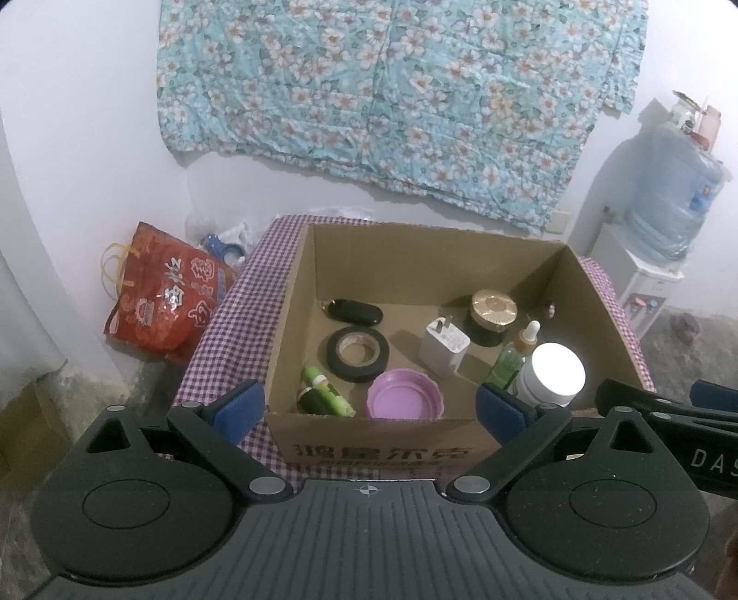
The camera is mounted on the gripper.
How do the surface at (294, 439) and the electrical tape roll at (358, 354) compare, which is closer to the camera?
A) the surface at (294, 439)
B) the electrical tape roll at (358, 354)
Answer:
A)
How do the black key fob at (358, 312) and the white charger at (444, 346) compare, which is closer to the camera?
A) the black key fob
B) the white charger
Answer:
B)
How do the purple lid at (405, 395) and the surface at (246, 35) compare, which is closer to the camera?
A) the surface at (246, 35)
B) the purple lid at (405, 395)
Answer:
B)
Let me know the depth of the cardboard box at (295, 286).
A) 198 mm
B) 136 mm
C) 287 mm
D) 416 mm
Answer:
C)
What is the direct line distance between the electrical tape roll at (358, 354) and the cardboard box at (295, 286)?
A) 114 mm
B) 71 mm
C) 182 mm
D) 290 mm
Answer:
A)
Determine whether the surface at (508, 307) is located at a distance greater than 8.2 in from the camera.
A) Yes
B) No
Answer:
A)
